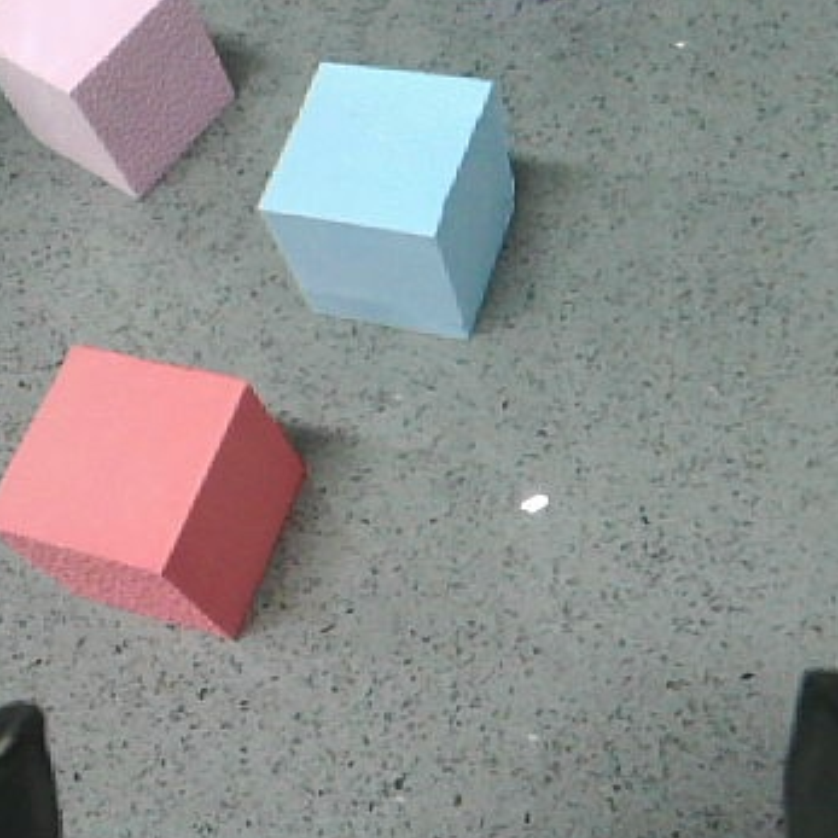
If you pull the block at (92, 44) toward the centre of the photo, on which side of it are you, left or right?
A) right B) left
A) right
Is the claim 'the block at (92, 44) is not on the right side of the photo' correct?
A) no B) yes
B) yes
